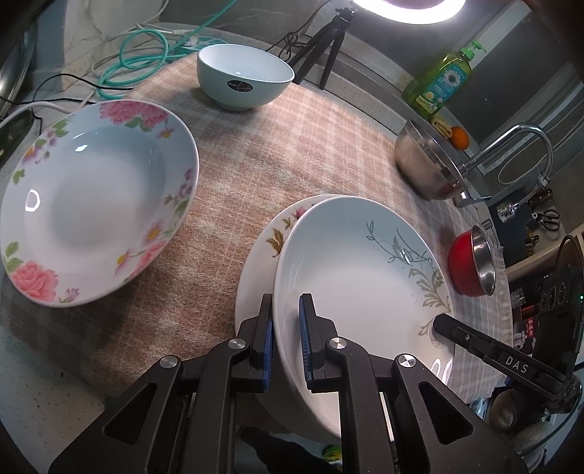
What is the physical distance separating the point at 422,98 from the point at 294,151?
0.43m

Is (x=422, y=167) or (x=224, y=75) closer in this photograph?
(x=224, y=75)

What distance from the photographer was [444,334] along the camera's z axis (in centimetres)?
15.3

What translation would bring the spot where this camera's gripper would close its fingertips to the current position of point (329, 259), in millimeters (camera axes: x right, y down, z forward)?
(30, -22, 31)

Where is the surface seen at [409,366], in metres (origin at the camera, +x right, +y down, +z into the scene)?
(0.042, 0.044, 0.061)

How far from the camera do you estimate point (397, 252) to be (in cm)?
19.0

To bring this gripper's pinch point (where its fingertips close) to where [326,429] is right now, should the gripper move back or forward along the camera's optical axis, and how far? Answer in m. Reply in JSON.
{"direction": "back", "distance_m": 0.052}

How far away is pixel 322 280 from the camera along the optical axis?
6.06 inches

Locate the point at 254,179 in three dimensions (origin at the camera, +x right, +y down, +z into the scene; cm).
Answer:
(-3.0, -5.6, 19.3)

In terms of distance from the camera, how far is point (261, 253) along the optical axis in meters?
0.14

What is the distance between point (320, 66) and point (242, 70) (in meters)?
0.27

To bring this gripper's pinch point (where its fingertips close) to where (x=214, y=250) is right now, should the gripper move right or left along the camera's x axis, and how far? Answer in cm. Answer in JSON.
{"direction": "left", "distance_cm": 5.2}

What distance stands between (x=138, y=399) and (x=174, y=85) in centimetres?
30.4

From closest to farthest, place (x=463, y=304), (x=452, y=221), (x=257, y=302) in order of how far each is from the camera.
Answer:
1. (x=257, y=302)
2. (x=463, y=304)
3. (x=452, y=221)

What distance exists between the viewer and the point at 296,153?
22.8 centimetres

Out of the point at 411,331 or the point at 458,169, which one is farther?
the point at 458,169

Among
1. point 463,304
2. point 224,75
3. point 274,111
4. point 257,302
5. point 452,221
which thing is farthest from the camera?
point 452,221

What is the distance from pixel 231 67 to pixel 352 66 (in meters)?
0.33

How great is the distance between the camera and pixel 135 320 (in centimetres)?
11.4

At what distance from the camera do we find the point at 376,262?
0.18 meters

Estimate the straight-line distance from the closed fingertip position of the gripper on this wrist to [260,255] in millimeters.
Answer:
32

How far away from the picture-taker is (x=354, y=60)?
42.5 centimetres

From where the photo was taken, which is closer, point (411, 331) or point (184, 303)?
point (184, 303)

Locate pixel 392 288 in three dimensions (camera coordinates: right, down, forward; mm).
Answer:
(92, 42, 180)

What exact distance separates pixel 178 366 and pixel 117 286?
6.1cm

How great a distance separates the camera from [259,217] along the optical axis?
180mm

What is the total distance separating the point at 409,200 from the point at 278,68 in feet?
0.84
